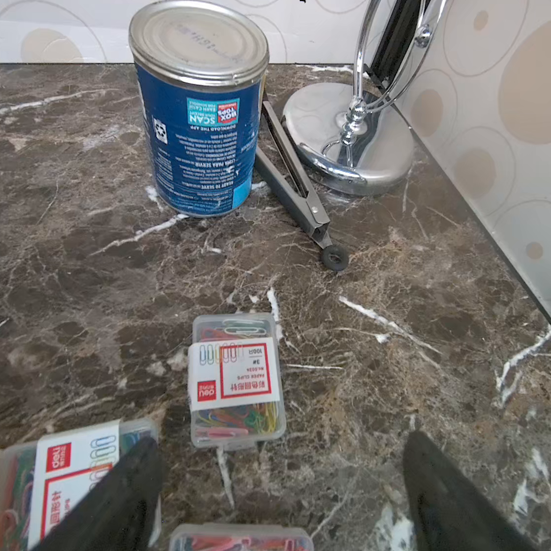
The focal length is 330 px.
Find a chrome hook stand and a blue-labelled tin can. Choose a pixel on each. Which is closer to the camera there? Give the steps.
Chrome hook stand: at (348, 129), depth ≈ 33.7 cm
Blue-labelled tin can: at (200, 47), depth ≈ 19.8 cm
Depths: 19.8 < 33.7
Answer: blue-labelled tin can
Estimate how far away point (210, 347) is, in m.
0.195
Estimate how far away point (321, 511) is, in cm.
18.6
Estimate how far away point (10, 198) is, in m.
0.246
